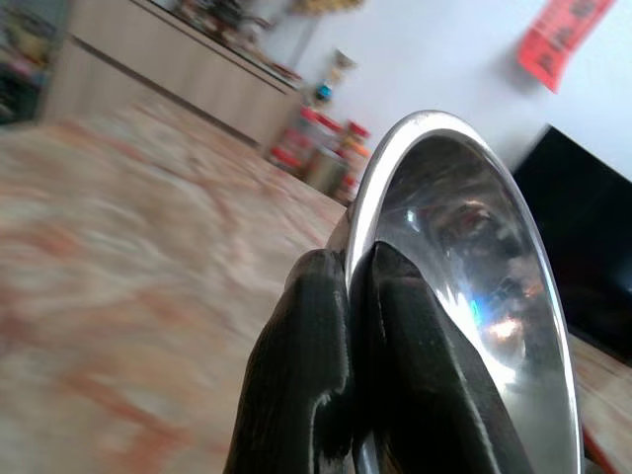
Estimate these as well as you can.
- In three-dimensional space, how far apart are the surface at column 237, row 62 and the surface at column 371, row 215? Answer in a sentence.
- The distance is about 965 millimeters.
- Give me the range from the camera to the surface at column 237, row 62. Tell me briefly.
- Maybe 943 millimeters.
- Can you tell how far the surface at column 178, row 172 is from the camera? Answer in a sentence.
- It's roughly 614 millimeters from the lens.
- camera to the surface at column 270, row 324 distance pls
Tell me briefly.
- Roughly 71 millimeters.
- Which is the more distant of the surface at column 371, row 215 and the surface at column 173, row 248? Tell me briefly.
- Probably the surface at column 173, row 248.
